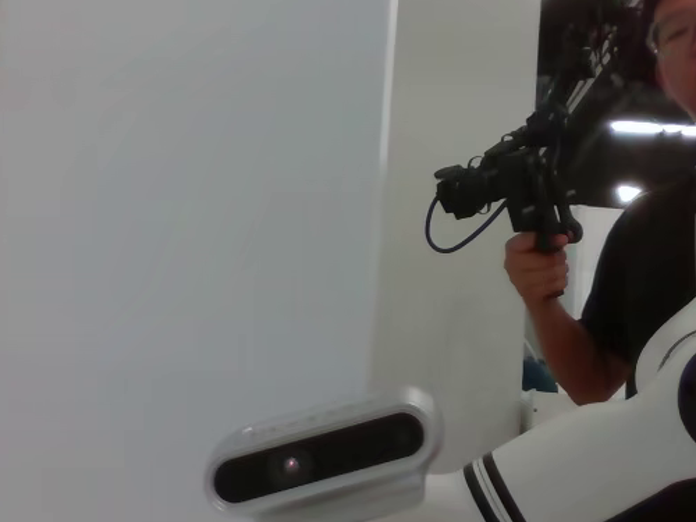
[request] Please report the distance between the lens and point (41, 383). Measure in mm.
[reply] 771 mm.
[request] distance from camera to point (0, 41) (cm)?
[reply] 83.4 cm.
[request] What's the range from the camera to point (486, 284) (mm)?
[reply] 1857 mm.
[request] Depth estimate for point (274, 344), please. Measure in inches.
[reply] 30.4 in.
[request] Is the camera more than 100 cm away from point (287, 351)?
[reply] No.
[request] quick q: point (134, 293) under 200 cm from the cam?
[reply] Yes.
